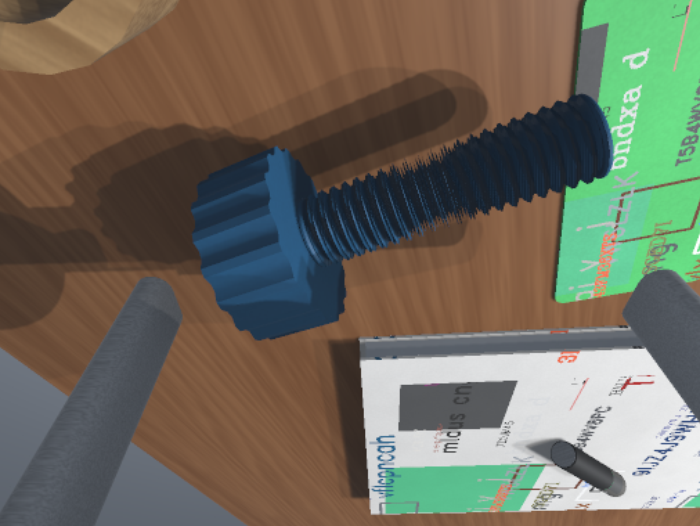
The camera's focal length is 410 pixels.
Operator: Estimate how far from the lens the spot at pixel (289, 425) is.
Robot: I'd estimate 17.9 cm.
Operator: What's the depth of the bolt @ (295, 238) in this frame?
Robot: About 7.6 cm.
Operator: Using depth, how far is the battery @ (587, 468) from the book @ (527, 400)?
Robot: About 4.7 cm apart.
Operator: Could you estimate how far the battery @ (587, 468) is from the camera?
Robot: Roughly 16.7 cm.
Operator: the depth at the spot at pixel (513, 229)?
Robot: It's about 11.1 cm away.
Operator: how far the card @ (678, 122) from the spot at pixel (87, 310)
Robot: Roughly 16.7 cm in a straight line.
